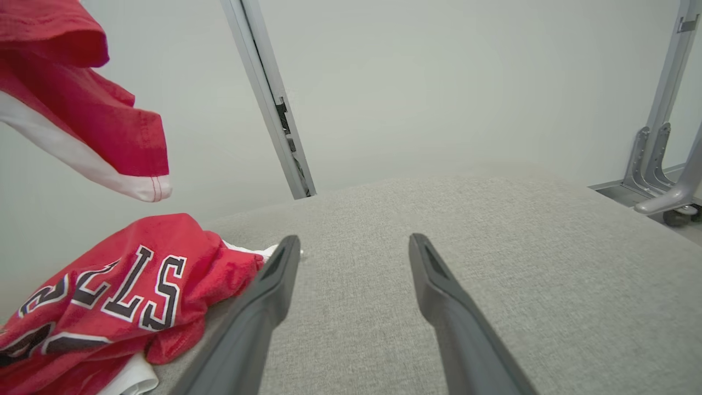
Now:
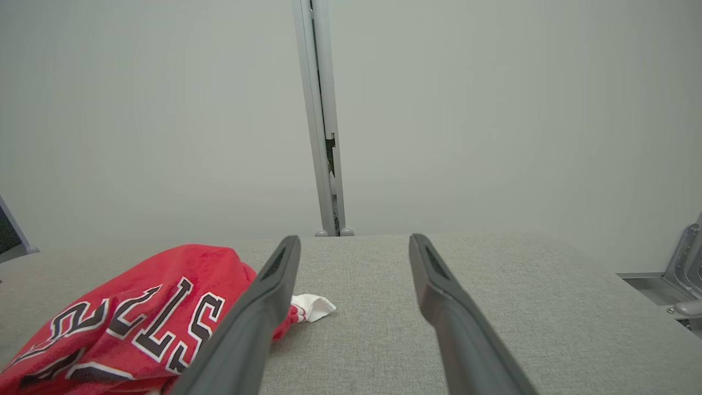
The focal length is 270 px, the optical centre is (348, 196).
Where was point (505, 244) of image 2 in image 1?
[460, 171]
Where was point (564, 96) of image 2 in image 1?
[501, 23]
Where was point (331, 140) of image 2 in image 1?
[281, 105]
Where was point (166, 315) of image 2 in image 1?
[131, 282]
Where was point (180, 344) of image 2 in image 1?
[149, 303]
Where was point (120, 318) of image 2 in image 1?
[83, 288]
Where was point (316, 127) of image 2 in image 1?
[262, 93]
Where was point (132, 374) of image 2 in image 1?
[107, 338]
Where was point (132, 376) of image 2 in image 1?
[108, 339]
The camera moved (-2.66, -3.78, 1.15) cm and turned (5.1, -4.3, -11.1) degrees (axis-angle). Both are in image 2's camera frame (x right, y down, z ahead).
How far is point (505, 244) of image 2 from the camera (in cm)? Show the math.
In image 1: (460, 171)
Lens distortion: small
Without the rotation = (460, 171) rotated by (-5.1, 4.3, 11.1) degrees = (485, 219)
Disparity in y = 219 - 244 = -25 px
Pixels from centre = 219 - 196 = 23 px
Depth = (focal length * move down - pixels from centre * move ahead) / disparity = (270 * (-3.78) - 23 * 1.15) / (-25) = (-1020.6 - 26.45) / (-25) = -1047.05 / (-25) = 41.9 cm
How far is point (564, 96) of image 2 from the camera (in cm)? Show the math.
In image 1: (501, 23)
Lens distortion: too large to triangulate
Depth ≈ 59.4 cm
